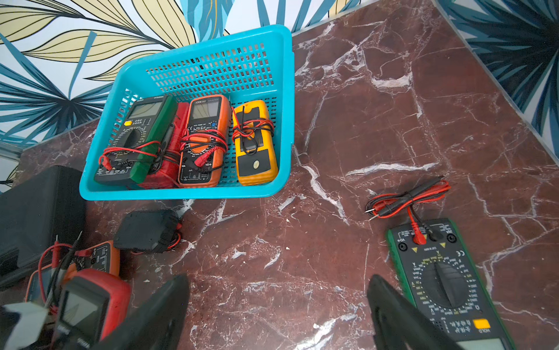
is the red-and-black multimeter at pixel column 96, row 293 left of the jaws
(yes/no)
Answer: yes
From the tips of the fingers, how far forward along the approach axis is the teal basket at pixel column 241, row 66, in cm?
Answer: approximately 35.3 cm
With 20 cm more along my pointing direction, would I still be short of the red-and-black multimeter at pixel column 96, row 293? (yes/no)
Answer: no
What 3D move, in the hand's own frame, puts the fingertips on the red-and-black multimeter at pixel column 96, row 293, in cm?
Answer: 21.6 cm to the left, 13.8 cm down, 8.6 cm forward
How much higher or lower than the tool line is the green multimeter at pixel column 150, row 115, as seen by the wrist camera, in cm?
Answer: 1.6 cm up
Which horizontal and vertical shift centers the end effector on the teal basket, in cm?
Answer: 6.6 cm to the left, 8.9 cm up
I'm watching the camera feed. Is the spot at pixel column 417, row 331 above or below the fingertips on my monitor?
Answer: below
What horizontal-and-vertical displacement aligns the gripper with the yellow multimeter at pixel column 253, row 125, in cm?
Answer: 4.0 cm to the left, 0.2 cm up
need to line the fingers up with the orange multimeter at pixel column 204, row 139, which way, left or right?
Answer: left
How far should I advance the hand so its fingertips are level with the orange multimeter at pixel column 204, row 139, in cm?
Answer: approximately 27.6 cm
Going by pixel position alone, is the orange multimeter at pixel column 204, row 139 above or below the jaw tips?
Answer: above
